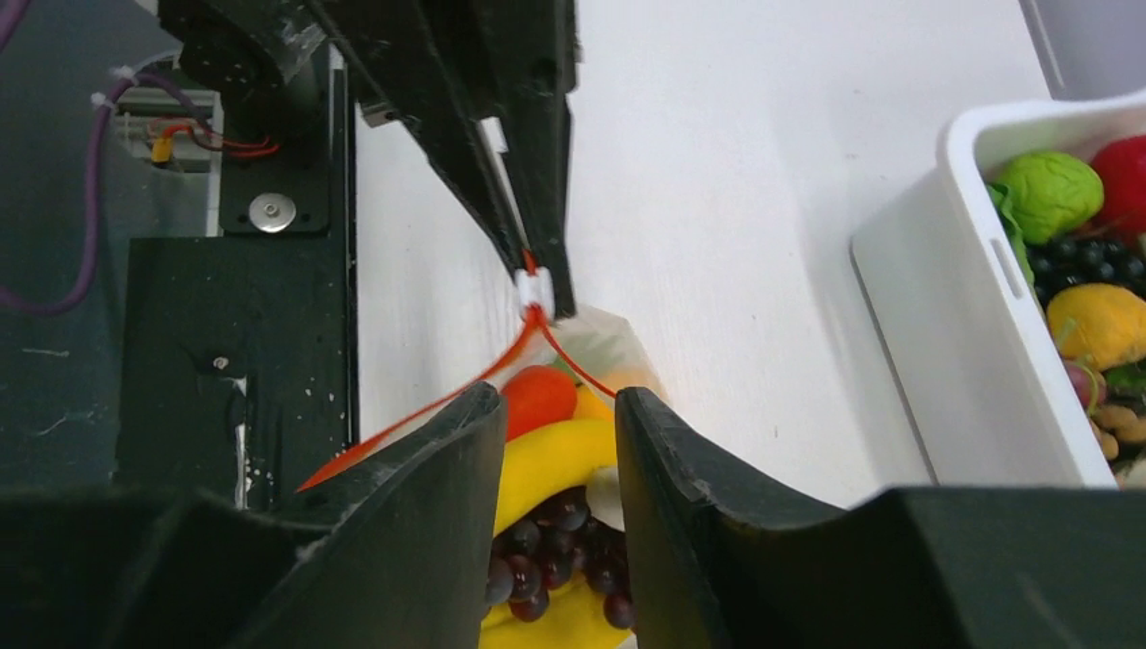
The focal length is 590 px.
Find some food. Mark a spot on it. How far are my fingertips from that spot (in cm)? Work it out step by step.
Where the fingertips would meet: pixel (558, 393), depth ≈ 14.9 cm
Food: pixel (1052, 181), depth ≈ 42.9 cm
Forward = object depth − fingertip depth = 42.9 − 14.9 = 28.0 cm
Right of the fingertips ≈ 36.3 cm
Down from the fingertips ≈ -12.3 cm
Distance = √(forward² + right² + down²) = √(28.0² + 36.3² + (-12.3)²) = 47.5 cm
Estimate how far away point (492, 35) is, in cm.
14.0
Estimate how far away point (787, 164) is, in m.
0.516
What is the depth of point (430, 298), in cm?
41.8
